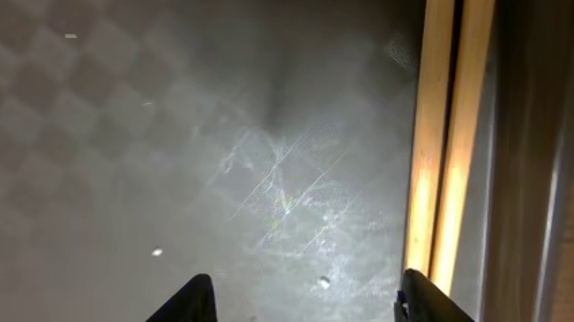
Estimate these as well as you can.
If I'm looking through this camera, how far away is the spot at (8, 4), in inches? 4.7 in or so.
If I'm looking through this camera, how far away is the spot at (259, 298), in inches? 6.1 in or so.
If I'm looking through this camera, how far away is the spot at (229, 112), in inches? 5.0 in or so.
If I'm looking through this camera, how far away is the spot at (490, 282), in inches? 5.5 in or so.
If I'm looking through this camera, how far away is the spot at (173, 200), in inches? 5.6 in or so.
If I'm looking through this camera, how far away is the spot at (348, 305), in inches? 6.0 in or so.
